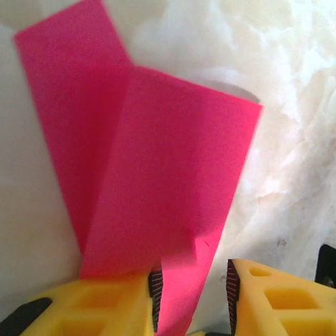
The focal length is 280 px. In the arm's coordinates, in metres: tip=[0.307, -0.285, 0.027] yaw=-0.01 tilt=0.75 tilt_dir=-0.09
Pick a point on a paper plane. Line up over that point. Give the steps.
Paper plane: at (162, 182)
Going straight down, the gripper lands at: (178, 256)
Offset right in the picture ≈ -0.005 m
Offset up in the picture ≈ 0.035 m
Picture right, in the arm's axes = (cos(yaw), sin(yaw)) = (cos(-0.01), sin(-0.01)) = (1.000, -0.010)
Picture up, in the arm's axes = (-sin(yaw), cos(yaw)) = (0.010, 1.000)
Move = offset right × picture right + offset up × picture up = -0.005 × (1.000, -0.010) + 0.035 × (0.010, 1.000) = (-0.005, 0.035) m
Goal = tip + move = (0.307, -0.285) + (-0.005, 0.035) = (0.302, -0.250) m
Distance to move = √((-0.005)² + 0.035²) = 0.035 m
Lined up already (within 0.02 m)? 0.035 ≥ 0.02, so no
